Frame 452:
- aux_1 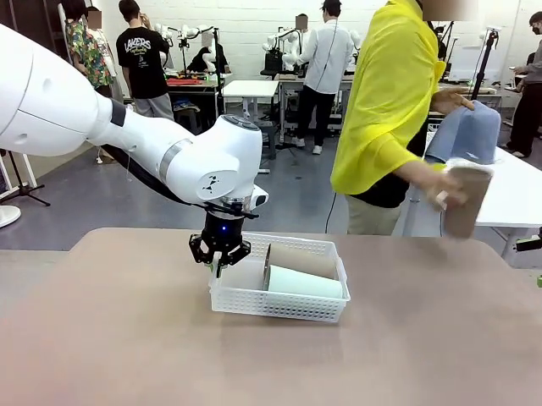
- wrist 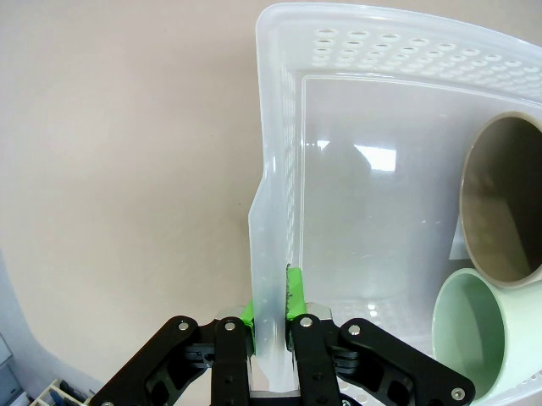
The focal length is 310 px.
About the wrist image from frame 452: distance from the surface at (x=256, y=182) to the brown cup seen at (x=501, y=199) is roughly 18.1 centimetres
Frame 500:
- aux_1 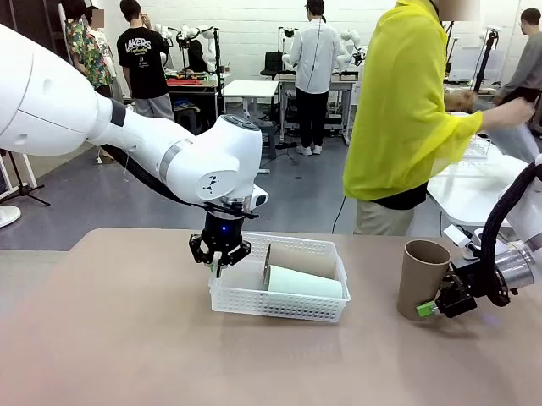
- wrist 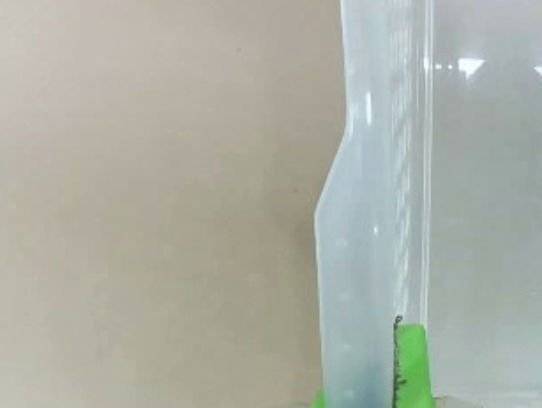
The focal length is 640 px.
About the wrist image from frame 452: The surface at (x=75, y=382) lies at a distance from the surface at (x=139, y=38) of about 55.7 centimetres.
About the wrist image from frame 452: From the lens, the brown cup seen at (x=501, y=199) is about 17.5 centimetres away.
